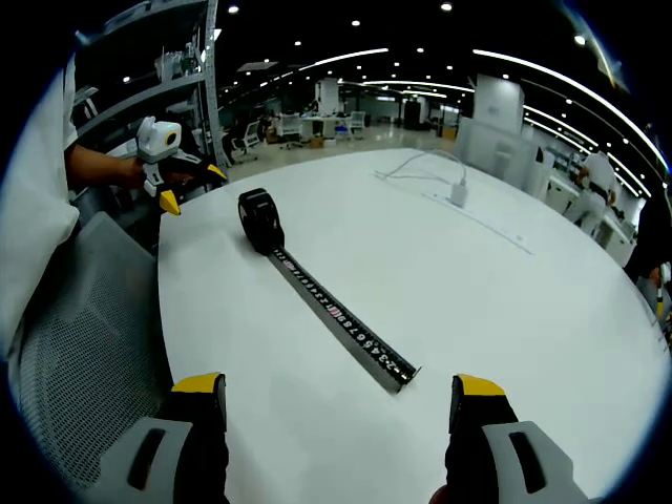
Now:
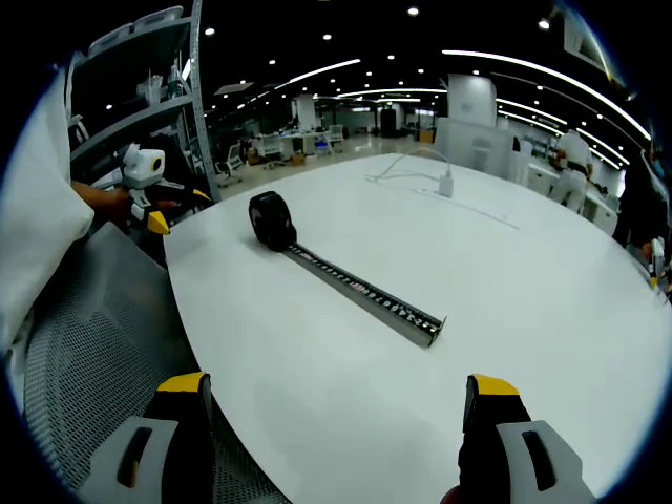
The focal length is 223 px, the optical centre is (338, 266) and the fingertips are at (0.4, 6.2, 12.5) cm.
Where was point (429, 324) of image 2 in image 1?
[402, 370]
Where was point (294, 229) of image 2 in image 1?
[282, 231]
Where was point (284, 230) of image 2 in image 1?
[270, 232]
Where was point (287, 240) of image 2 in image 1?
[273, 243]
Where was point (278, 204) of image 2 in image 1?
[266, 204]
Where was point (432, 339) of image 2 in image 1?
[400, 387]
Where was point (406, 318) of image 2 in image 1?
[378, 359]
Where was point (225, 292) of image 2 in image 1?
[204, 296]
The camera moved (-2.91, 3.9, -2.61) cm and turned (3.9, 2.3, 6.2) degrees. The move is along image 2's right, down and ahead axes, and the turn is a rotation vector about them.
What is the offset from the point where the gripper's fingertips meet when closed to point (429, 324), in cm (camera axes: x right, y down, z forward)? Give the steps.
Match in image 1: (402, 370)
Lens distortion: too large to triangulate
Estimated depth ≈ 19.4 cm
Right of the camera ≈ 8.6 cm
Down from the camera ≈ 5.5 cm
From the fingertips = (right, down, depth) − fingertips = (8.6, 5.5, 19.4) − (0.4, 6.2, 12.5) = (8.2, -0.7, 6.9) cm
Between the fingers? no
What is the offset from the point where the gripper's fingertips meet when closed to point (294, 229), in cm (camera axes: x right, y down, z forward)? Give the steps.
Match in image 1: (282, 231)
Lens distortion: small
Corrected for the turn = (282, 231) rotated by (-3.9, -2.3, -6.2) degrees = (270, 253)
Shift in x = 270 − 294 = -24 px
Pixels from centre = 270 − 338 = -68 px
Depth = (focal length × move right − pixels from centre × move ahead) ÷ shift = (223 × (-2.91) − (-68) × (-2.61)) ÷ (-24) = (-648.93 − 177.48) ÷ (-24) = -826.41 ÷ (-24) = 34.4 cm
Right of the camera ≈ -7.0 cm
Down from the camera ≈ -5.9 cm
From the fingertips = (right, down, depth) − fingertips = (-7.0, -5.9, 34.4) − (0.4, 6.2, 12.5) = (-7.4, -12.1, 21.9) cm
Between the fingers? no
